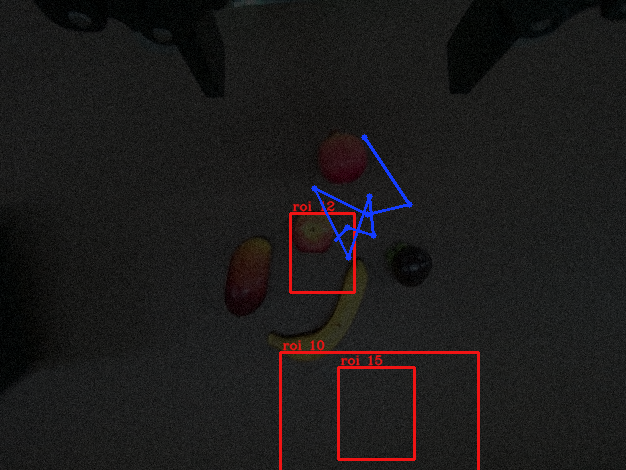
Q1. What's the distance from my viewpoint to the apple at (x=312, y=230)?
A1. 56.3 cm

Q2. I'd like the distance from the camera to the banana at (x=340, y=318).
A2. 56.6 cm

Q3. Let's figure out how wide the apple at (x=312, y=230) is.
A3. 6.1 cm

